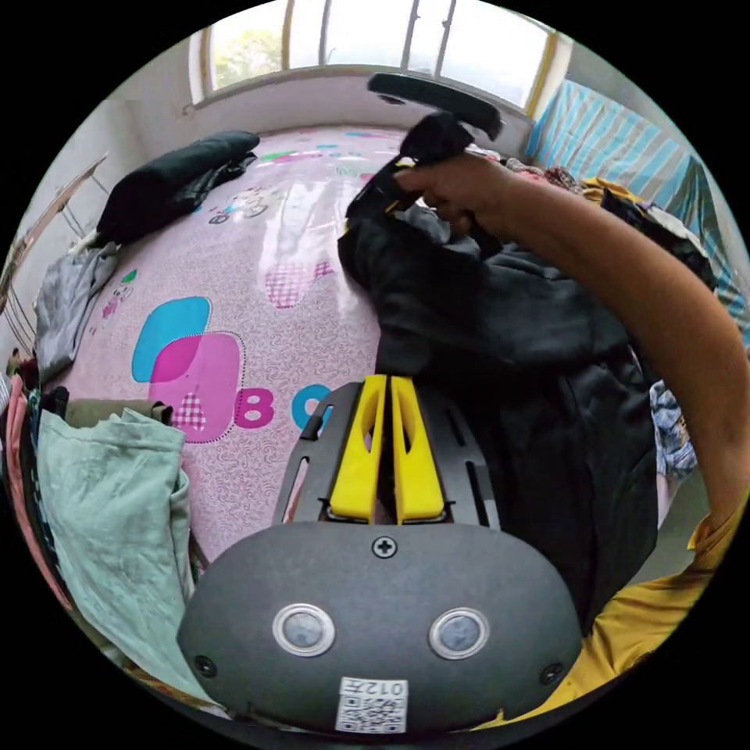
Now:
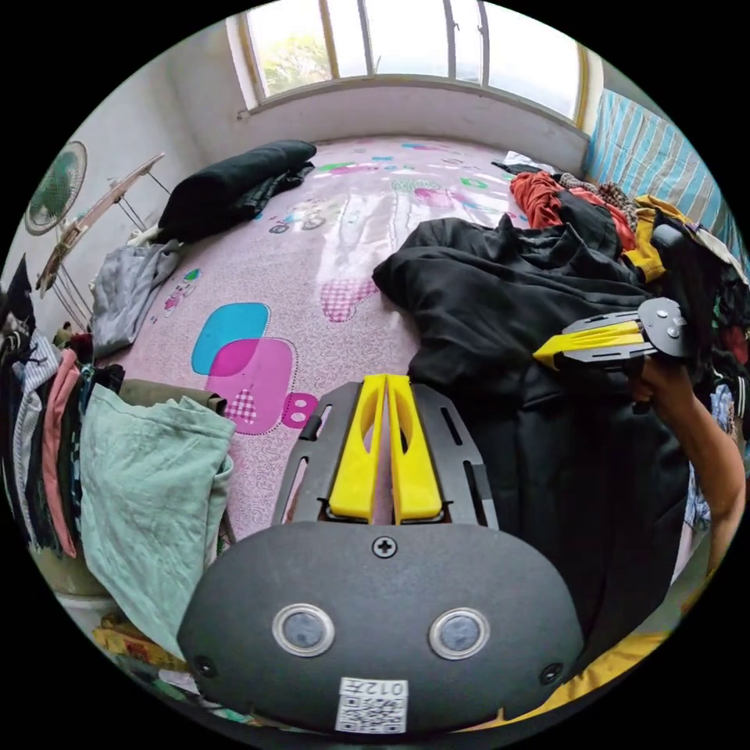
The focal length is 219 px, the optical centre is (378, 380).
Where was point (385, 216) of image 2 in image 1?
[330, 200]
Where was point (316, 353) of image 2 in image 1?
[264, 343]
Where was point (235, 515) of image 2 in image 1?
[202, 536]
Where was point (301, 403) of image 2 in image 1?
[254, 399]
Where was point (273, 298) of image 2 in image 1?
[214, 289]
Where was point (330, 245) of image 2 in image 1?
[272, 231]
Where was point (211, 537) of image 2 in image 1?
[183, 565]
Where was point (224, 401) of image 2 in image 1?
[169, 408]
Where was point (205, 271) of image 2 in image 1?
[143, 271]
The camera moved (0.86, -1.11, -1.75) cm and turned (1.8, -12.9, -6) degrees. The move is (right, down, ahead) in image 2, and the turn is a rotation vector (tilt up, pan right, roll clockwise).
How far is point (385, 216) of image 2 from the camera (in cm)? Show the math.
In image 1: (330, 200)
Lens distortion: too large to triangulate
Depth by eye ≈ 39.7 cm
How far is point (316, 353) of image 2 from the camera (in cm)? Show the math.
In image 1: (264, 343)
Lens distortion: too large to triangulate
Depth by eye ≈ 26.7 cm
